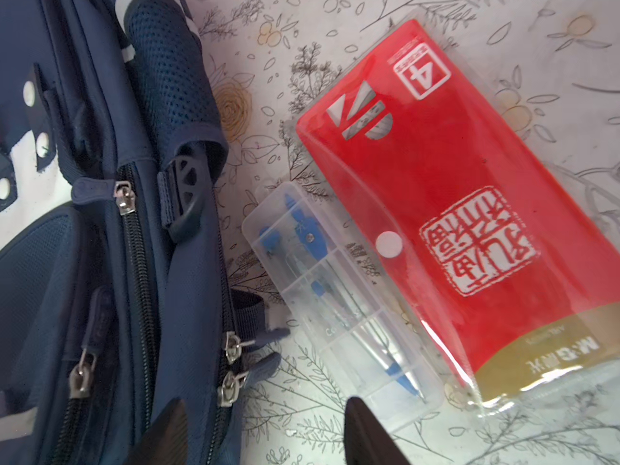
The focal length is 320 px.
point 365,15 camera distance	184mm.
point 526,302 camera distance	152mm.
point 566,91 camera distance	158mm.
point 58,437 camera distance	126mm.
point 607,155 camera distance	153mm.
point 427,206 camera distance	163mm.
